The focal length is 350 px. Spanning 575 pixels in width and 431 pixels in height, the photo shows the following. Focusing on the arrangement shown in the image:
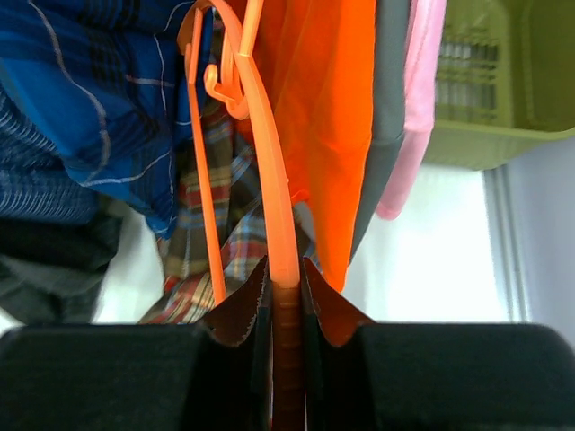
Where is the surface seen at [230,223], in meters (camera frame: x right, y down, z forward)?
(-0.075, 0.005, 0.438)

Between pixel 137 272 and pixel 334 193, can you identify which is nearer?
pixel 334 193

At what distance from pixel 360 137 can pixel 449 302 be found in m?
0.454

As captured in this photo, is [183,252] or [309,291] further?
[183,252]

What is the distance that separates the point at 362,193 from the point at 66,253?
1.122 ft

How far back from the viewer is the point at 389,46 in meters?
0.156

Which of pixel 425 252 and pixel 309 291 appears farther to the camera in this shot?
pixel 425 252

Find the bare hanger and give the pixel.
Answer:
(270,180)

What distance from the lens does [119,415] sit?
2.9 cm

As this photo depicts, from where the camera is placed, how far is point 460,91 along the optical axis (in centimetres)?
60.7

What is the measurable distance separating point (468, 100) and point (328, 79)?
0.547 m

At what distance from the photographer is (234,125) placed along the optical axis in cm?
48.2

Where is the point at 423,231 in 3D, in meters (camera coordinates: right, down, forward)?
(0.213, 0.019, 0.563)

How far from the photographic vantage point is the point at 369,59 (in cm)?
14.9

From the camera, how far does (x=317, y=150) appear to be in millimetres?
204

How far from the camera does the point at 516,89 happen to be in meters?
0.586

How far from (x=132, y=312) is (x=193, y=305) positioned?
211mm

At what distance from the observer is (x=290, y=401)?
0.320ft
